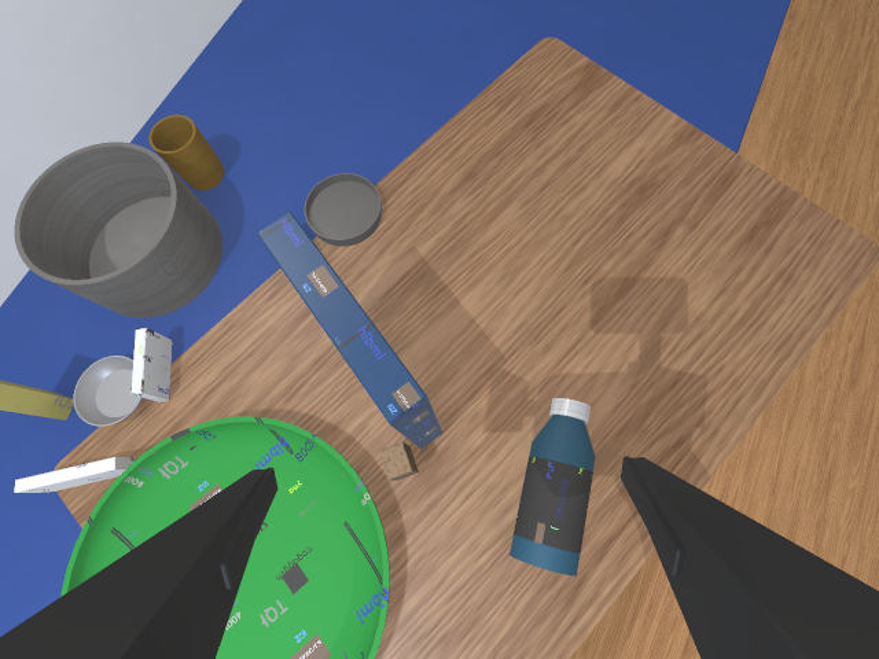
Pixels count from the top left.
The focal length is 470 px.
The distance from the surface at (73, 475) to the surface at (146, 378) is 89 millimeters.
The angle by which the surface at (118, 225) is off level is 0°.
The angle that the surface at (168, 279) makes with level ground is 89°.
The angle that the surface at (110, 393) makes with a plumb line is 90°.
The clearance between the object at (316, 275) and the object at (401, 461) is 6 millimeters.
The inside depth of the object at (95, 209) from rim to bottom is 75 millimeters.
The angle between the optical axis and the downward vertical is 18°.
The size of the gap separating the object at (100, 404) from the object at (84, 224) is 41 millimeters.
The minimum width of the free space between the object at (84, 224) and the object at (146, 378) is 27 millimeters.
